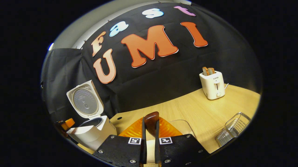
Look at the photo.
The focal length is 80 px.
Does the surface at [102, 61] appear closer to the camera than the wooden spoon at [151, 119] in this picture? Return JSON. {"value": false}
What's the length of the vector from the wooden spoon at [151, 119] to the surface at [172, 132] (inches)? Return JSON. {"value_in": 1.7}
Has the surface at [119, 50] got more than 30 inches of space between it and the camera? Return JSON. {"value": false}
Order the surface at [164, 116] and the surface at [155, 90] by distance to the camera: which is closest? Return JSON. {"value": "surface at [164, 116]"}
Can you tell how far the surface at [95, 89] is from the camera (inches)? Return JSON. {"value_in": 13.9}
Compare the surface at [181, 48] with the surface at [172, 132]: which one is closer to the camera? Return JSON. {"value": "surface at [172, 132]"}
